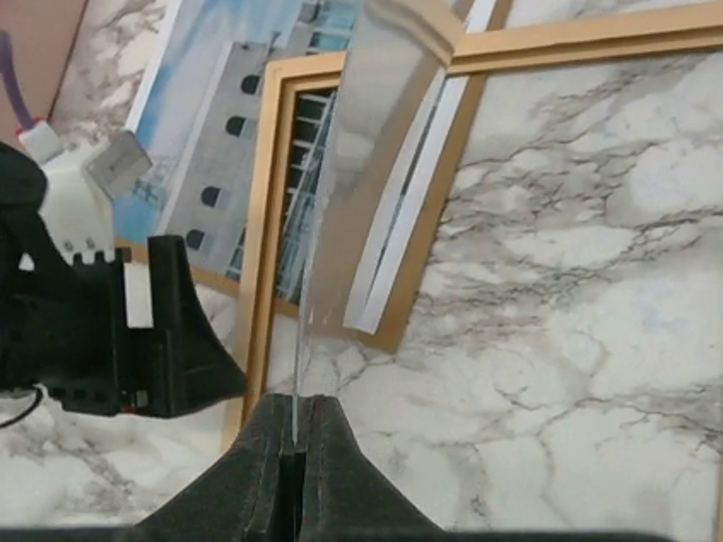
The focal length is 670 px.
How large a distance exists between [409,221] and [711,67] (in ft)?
0.655

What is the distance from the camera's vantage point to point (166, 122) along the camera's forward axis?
579 mm

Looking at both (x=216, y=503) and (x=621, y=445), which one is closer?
(x=216, y=503)

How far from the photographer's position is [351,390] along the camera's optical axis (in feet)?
1.523

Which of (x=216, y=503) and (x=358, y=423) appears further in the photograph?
(x=358, y=423)

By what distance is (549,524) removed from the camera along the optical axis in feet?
1.291

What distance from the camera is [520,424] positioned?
412 millimetres

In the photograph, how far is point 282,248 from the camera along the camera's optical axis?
505mm

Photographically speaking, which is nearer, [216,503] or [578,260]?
[216,503]

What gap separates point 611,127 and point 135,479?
1.440 feet

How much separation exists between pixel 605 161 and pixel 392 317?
0.165 m

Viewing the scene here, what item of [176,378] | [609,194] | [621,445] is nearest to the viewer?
[176,378]

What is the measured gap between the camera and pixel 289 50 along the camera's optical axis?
0.537 metres

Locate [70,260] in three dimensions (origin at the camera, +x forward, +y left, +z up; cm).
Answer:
(36.6, 16.1, 0.6)

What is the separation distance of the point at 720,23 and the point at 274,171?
0.297 m

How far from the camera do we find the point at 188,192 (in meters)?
0.554

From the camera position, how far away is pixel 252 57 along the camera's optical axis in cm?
55.2

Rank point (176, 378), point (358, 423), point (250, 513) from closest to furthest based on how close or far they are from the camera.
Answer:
1. point (250, 513)
2. point (176, 378)
3. point (358, 423)

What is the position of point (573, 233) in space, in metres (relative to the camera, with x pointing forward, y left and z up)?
(0.421, -0.130, 0.022)

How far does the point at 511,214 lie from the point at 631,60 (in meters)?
0.115

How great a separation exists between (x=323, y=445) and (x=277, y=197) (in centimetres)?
41.2

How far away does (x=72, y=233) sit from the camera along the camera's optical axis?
36.2 cm

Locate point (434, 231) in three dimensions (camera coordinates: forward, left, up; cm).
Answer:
(45.8, -4.9, 2.6)
